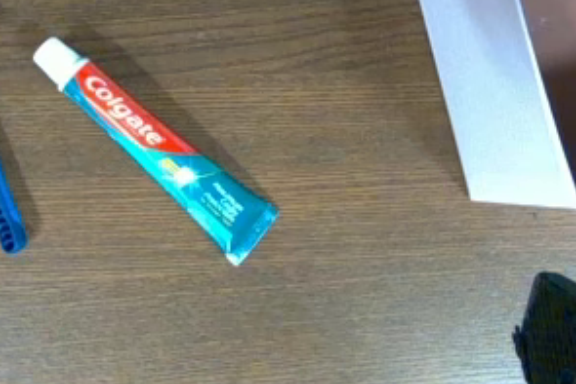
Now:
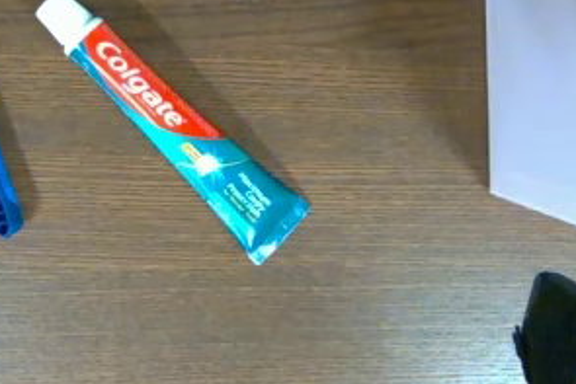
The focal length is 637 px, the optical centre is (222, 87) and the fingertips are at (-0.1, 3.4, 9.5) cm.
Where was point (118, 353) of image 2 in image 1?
[116, 358]
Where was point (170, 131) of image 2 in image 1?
[151, 148]
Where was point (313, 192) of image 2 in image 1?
[280, 198]
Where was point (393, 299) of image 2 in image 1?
[359, 291]
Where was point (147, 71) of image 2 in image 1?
[129, 99]
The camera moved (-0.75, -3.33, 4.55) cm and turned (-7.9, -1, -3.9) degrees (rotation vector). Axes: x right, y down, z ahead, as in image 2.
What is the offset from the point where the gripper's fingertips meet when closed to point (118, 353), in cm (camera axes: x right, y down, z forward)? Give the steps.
Same point in image 1: (116, 358)
Lens distortion: small
With the camera's turn undone = (116, 358) rotated by (7.9, 1, 3.9) degrees = (118, 252)
Disparity in y = 252 − 353 = -101 px
Pixels from centre = 252 − 87 = 165 px
Depth = (focal length × move down − pixels from centre × move ahead) ÷ disparity = (637 × (-3.33) − 165 × 4.55) ÷ (-101) = (-2121.21 − 750.75) ÷ (-101) = -2871.96 ÷ (-101) = 28.4 cm
Right of the camera ≈ -4.7 cm
Down from the camera ≈ 12.0 cm
From the fingertips = (right, down, depth) − fingertips = (-4.7, 12.0, 28.4) − (-0.1, 3.4, 9.5) = (-4.6, 8.6, 18.9) cm
Would the fingertips close on that exact spot? no
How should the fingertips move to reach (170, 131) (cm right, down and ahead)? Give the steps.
Same point in image 1: (151, 148)
Lens distortion: small
With the camera's turn undone = (151, 148) rotated by (7.9, 1, 3.9) degrees = (161, 55)
Disparity in y = 55 − 131 = -76 px
Pixels from centre = 55 − 87 = -32 px
Depth = (focal length × move down − pixels from centre × move ahead) ÷ disparity = (637 × (-3.33) − (-32) × 4.55) ÷ (-76) = (-2121.21 − (-145.6)) ÷ (-76) = -1975.61 ÷ (-76) = 26.0 cm
Right of the camera = (x − centre x) × depth ÷ focal length = (170 − 222) × 26.0 ÷ 637 = -2.1 cm
Down from the camera = (y − centre y) × depth ÷ focal length = (131 − 87) × 26.0 ÷ 637 = 1.8 cm
From the fingertips = (right, down, depth) − fingertips = (-2.1, 1.8, 26.0) − (-0.1, 3.4, 9.5) = (-2.0, -1.6, 16.5) cm
Would the fingertips close on that exact spot? no
